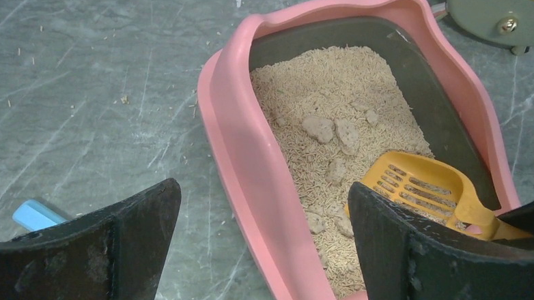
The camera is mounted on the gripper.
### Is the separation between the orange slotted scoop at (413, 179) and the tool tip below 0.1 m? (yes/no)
no

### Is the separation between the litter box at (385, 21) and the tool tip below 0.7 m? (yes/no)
yes

